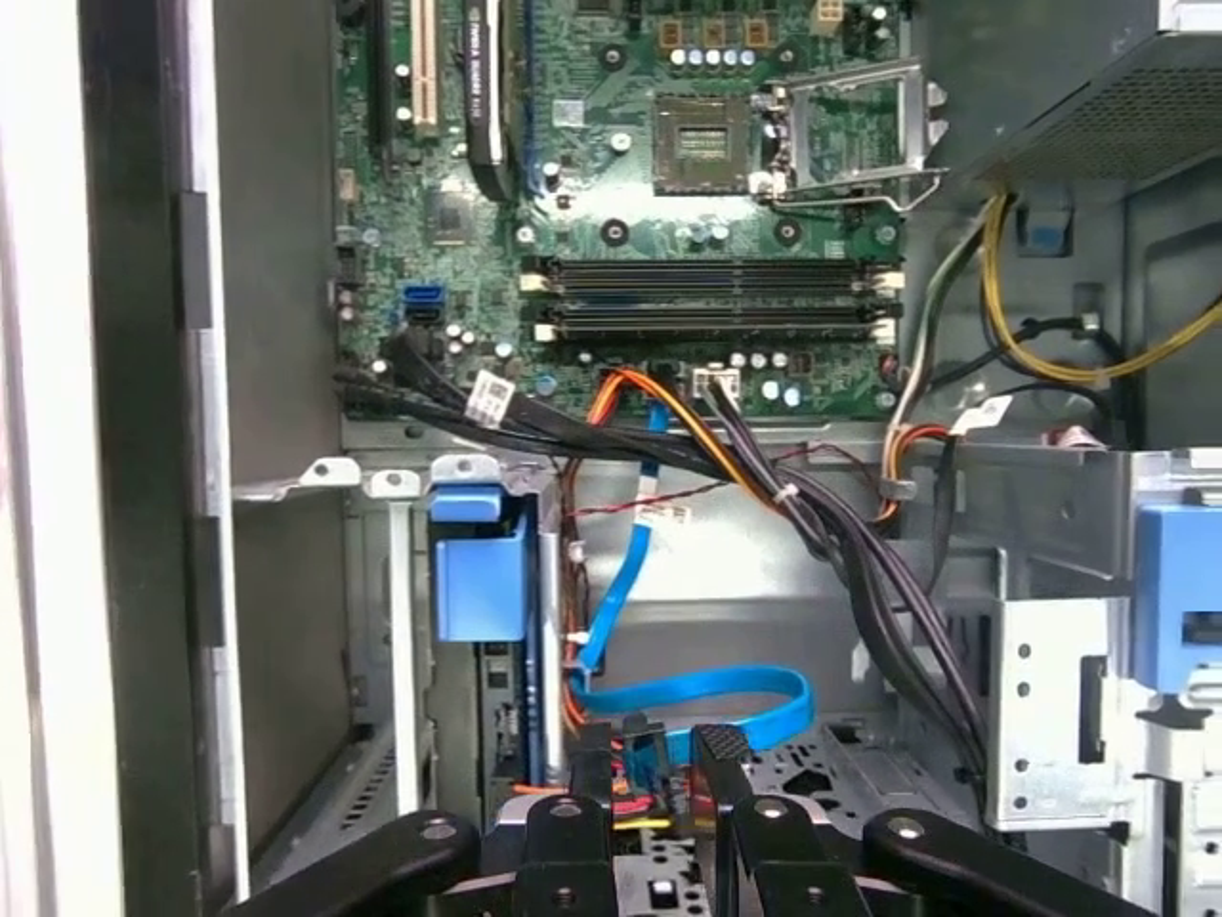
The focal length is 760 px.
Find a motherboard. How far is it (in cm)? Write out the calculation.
Position in the image: (566, 172)
Endpoints: (339, 206), (895, 210)
Size in pixels = √((895 - 339)² + (210 - 206)²) = 556 px
Physical size ≈ 24.2 cm
Distance from the camera = focal length × physical size / size in pixels = 760 × 24.2 / 556 = 33.1 cm
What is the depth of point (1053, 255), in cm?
34.3
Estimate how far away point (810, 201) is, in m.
0.323
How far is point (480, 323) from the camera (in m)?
0.329
